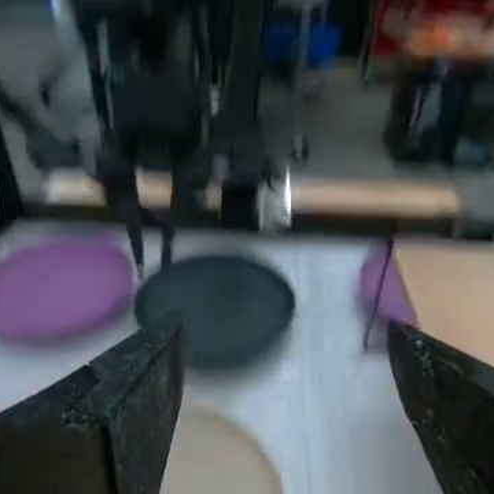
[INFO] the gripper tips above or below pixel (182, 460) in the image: above
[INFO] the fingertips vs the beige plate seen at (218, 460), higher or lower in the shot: higher
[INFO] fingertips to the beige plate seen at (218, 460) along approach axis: 20 cm
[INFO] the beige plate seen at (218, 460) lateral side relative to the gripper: left
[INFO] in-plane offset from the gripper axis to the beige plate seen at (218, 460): 3 cm to the left, then 26 cm down
